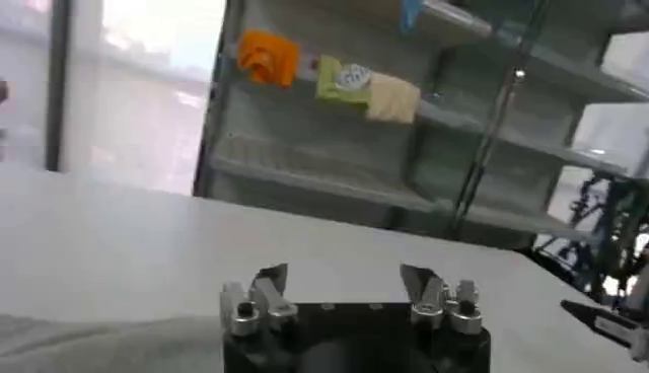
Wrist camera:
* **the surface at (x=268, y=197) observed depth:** 5 feet.
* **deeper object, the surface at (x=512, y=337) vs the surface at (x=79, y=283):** The surface at (x=512, y=337).
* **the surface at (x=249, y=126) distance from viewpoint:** 5 feet.
